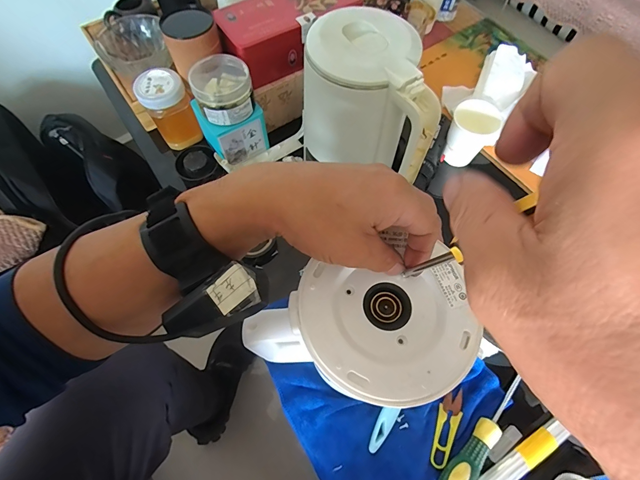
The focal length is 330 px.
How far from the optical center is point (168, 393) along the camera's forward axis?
1.225 ft

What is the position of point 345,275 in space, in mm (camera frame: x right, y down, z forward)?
(21, 29, 263)

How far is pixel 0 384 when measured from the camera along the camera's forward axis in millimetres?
217

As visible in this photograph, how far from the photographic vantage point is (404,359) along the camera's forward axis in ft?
0.775

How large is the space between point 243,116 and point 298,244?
340 millimetres

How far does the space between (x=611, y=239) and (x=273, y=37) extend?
19.88 inches

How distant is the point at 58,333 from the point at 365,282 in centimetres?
22.0

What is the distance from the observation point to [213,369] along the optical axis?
2.398 feet

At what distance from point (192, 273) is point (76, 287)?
6.8 cm

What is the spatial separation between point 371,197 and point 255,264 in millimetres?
309

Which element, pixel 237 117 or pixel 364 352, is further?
pixel 237 117

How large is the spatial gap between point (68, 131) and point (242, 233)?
0.580m

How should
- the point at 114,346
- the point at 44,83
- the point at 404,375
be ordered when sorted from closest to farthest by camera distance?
the point at 404,375, the point at 114,346, the point at 44,83

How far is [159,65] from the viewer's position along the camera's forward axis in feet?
1.656

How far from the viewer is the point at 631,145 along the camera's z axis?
71mm

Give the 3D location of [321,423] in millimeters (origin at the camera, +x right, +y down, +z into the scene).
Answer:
(3, 223, 396)

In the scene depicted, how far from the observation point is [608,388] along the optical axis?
0.066 metres

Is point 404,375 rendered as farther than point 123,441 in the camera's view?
No

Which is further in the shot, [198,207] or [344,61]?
[344,61]

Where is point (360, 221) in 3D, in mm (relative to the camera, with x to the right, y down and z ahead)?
(26, -12, 205)

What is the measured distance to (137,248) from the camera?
211 millimetres

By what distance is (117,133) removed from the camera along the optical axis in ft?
2.994

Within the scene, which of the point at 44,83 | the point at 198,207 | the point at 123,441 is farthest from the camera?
the point at 44,83
